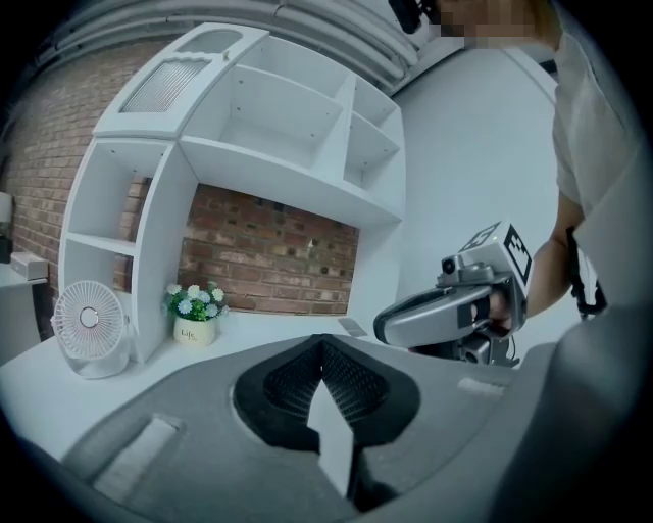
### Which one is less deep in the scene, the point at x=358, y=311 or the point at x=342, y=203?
point at x=342, y=203

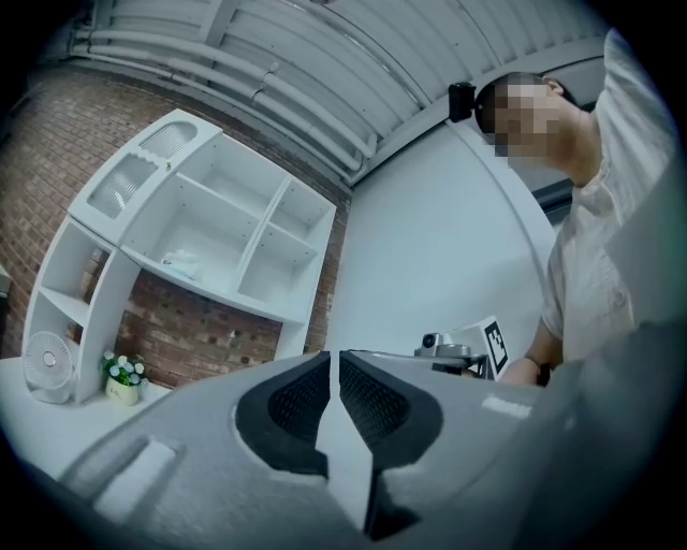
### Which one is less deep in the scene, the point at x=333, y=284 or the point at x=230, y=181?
point at x=230, y=181

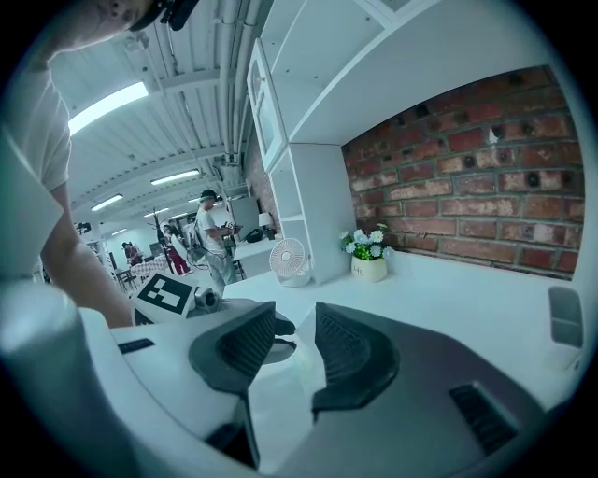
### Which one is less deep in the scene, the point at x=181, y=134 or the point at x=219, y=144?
point at x=181, y=134

